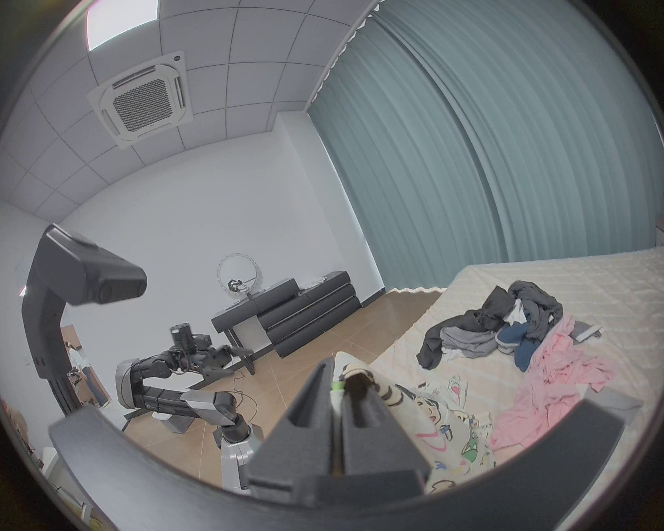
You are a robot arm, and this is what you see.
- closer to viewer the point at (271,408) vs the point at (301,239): The point at (271,408)
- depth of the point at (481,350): 1.5 ft
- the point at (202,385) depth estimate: 5.5 ft
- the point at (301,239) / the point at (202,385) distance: 7.6 ft
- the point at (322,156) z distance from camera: 7.2 ft
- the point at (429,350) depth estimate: 1.9 ft
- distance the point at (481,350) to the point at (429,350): 0.6 ft
